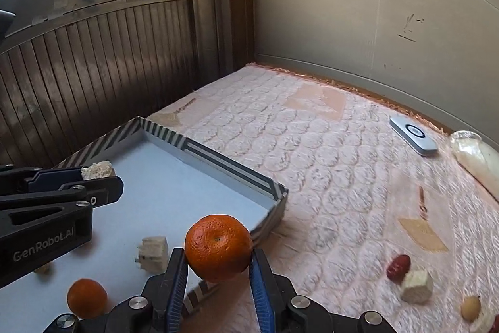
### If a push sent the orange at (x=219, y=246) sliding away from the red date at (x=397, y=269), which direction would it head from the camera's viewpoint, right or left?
Left

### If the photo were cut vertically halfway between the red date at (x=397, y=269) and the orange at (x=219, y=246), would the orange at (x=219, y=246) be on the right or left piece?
Left

